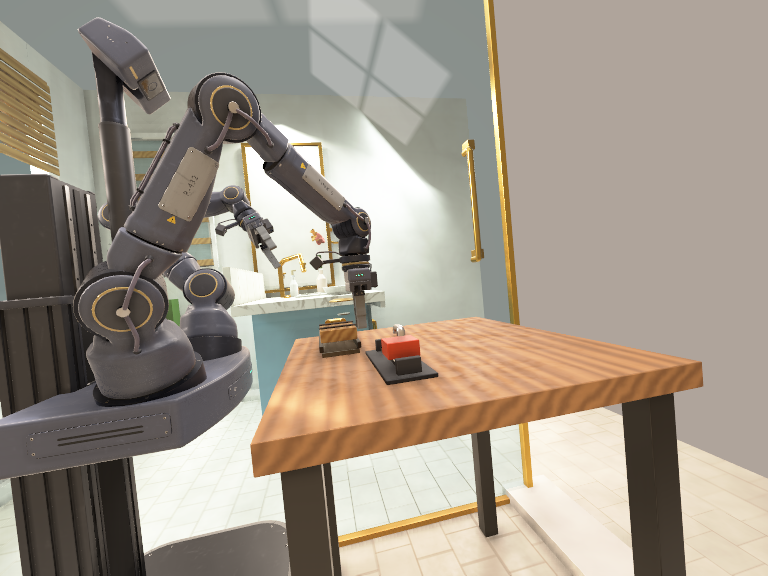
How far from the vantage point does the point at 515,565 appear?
1013 millimetres

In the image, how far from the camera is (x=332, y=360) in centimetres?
71.9

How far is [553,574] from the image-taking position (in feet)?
3.19

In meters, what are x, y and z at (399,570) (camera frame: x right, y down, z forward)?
(0.050, 0.917, 1.033)

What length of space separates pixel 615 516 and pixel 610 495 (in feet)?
0.40

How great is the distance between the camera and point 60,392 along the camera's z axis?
599mm

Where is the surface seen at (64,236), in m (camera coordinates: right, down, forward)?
(-0.627, -0.101, 0.625)

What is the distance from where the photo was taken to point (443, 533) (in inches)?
45.84

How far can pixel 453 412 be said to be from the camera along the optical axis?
1.343 feet

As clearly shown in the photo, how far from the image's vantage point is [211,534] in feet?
3.05

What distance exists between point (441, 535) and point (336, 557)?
38.6 centimetres

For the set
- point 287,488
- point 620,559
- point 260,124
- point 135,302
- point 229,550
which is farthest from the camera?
point 620,559

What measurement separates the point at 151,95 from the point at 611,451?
223.7 centimetres

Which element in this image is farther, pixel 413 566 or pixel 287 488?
pixel 413 566

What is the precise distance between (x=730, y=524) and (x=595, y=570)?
60.2 centimetres

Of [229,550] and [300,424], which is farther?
[229,550]

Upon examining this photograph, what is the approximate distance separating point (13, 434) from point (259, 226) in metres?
0.60

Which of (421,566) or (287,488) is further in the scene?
(421,566)

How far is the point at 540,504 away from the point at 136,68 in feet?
5.76

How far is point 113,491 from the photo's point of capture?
2.242 feet

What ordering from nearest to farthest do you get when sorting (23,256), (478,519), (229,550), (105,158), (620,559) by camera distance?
1. (23,256)
2. (105,158)
3. (229,550)
4. (620,559)
5. (478,519)

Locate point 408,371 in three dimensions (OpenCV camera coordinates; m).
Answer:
(0.041, 0.141, 0.537)

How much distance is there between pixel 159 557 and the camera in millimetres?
863
